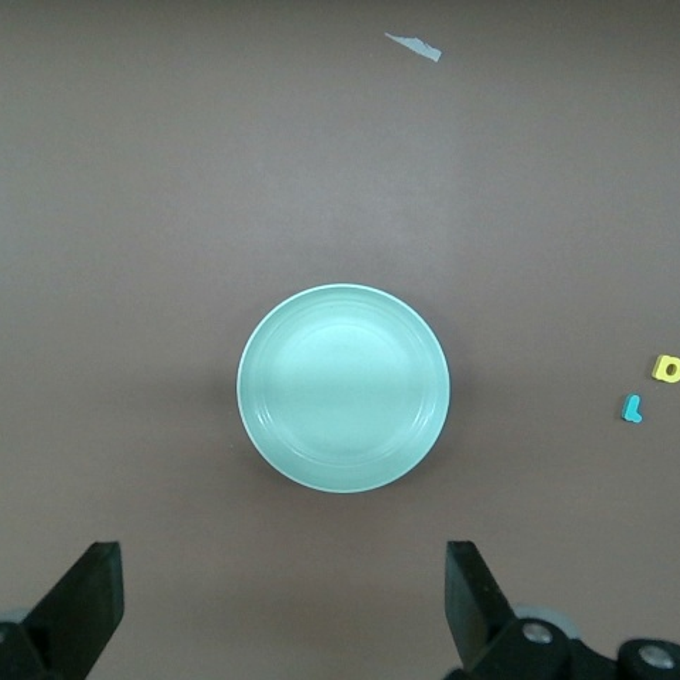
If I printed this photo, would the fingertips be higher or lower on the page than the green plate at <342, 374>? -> lower
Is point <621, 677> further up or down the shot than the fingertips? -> down
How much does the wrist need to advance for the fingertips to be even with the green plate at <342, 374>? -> 36.6 cm
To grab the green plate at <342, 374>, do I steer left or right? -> right
